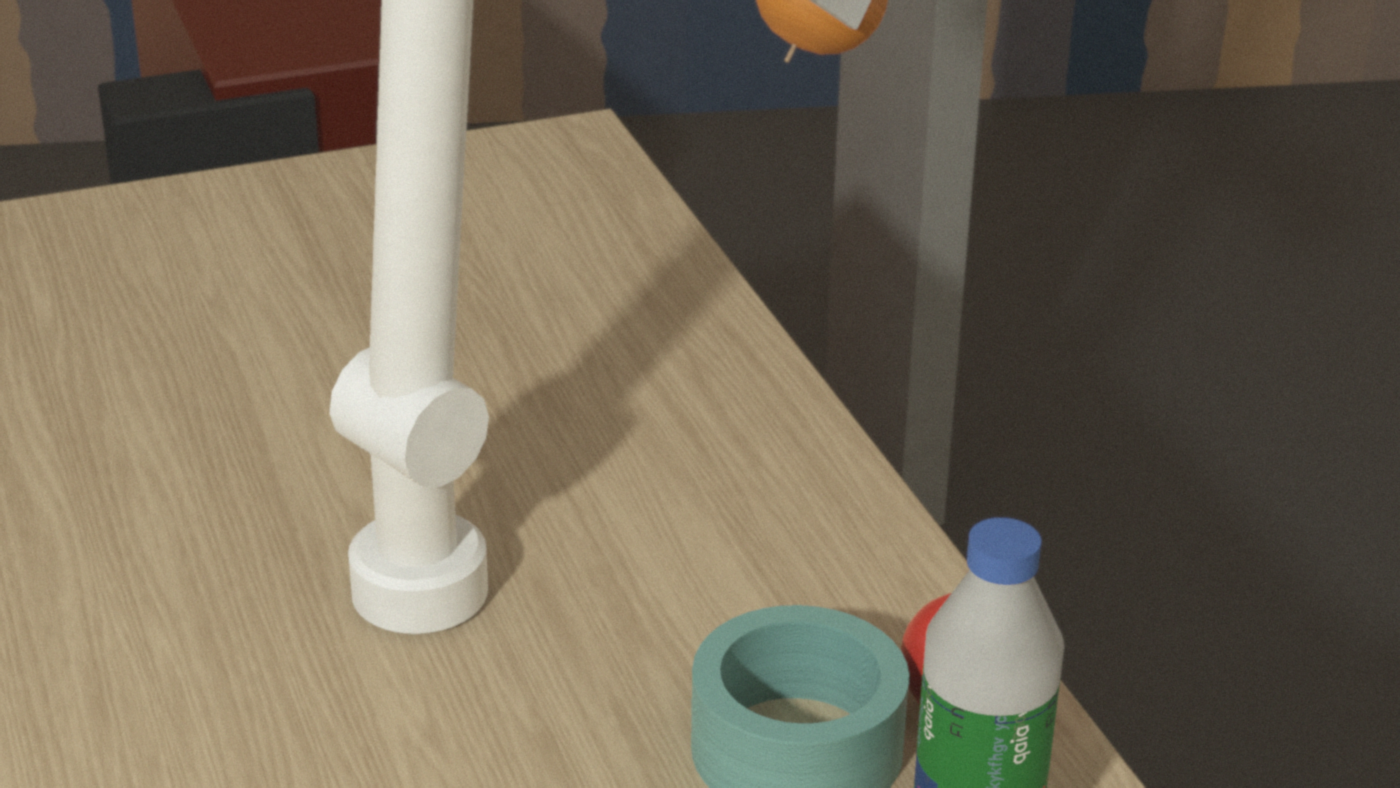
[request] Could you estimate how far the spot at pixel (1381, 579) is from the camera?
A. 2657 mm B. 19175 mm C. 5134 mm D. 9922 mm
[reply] A. 2657 mm
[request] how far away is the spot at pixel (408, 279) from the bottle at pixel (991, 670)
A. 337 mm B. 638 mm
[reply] A. 337 mm
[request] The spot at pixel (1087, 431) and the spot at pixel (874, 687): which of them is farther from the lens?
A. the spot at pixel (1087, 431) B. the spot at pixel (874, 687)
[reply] A. the spot at pixel (1087, 431)
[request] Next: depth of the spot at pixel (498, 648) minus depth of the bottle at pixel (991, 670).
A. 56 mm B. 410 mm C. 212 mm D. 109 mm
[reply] C. 212 mm
